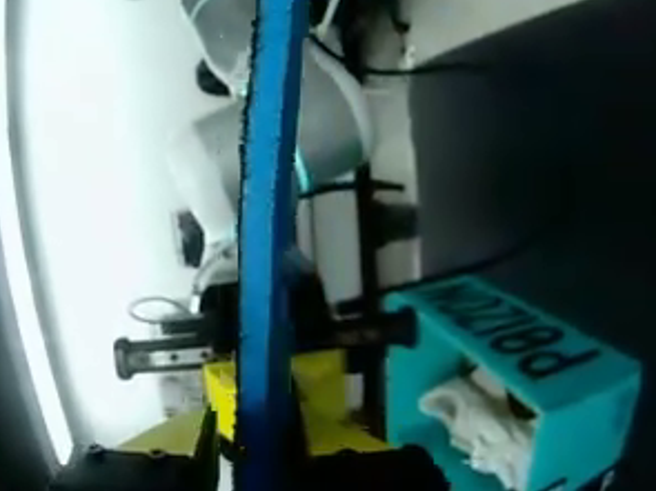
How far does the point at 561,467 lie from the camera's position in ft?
1.312

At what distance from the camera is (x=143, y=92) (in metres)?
2.825

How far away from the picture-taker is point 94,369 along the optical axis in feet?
10.325

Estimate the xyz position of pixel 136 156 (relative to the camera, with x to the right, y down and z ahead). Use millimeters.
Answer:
(-1261, -593, 2895)

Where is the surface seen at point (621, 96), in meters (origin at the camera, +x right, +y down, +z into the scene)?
(0.319, -0.151, 0.411)

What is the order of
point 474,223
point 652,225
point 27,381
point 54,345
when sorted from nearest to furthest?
point 652,225 → point 474,223 → point 27,381 → point 54,345

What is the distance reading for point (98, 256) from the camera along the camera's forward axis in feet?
9.724

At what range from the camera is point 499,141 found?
0.653m

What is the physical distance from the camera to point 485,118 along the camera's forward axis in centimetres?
67.7

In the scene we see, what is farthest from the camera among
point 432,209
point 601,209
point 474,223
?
point 432,209

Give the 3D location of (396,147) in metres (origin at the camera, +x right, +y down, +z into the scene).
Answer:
(0.436, -0.600, 2.851)

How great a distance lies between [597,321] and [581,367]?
0.284 feet

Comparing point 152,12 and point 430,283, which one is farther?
point 152,12

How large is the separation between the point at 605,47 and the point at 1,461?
163.55 inches

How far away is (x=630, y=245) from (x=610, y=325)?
0.323 ft

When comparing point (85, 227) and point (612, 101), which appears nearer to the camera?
point (612, 101)

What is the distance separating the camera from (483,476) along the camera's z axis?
2.146ft

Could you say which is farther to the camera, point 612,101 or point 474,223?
point 474,223

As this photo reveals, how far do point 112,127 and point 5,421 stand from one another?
7.914ft

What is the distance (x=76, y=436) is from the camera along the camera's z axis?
10.723 feet

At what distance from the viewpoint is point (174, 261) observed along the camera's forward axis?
3074mm

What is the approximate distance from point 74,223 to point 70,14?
1491mm

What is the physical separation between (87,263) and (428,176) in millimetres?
2783
